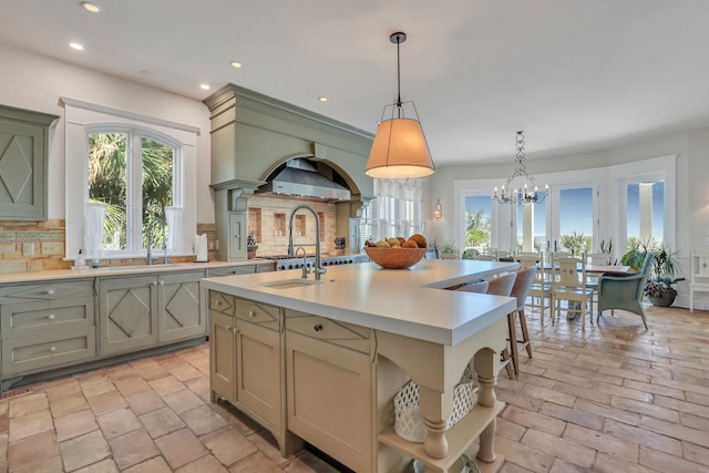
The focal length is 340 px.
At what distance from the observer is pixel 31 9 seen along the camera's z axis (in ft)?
8.48

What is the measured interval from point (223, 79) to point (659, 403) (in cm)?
482

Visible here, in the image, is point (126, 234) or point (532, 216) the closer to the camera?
point (126, 234)

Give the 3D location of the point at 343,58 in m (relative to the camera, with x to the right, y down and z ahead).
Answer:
(-0.10, -1.70, 3.24)

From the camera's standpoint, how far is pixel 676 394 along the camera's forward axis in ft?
8.39

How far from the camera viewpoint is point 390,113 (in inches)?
187

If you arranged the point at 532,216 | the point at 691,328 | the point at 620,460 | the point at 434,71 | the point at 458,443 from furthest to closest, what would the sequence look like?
the point at 532,216 > the point at 691,328 > the point at 434,71 > the point at 620,460 > the point at 458,443

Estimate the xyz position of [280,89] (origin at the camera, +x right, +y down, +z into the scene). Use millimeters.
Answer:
(-857, -1714, 3969)

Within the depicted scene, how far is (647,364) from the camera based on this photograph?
3.14 meters

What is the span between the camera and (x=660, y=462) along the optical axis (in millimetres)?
1809

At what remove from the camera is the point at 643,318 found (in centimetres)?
427

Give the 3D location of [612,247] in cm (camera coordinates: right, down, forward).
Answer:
(489, 21, 648)

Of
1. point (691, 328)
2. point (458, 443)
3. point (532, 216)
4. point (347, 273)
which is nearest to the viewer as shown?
point (458, 443)

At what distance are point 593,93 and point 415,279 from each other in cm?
358

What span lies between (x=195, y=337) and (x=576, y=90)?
513 centimetres

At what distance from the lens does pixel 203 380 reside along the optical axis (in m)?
2.86

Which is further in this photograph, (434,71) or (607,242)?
(607,242)

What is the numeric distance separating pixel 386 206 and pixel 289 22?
4734mm

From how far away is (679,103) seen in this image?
4367mm

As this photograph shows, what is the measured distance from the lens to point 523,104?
4379 mm

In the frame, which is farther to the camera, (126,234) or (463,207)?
(463,207)

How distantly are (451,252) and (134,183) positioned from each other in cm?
640

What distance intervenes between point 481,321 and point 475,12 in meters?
2.41
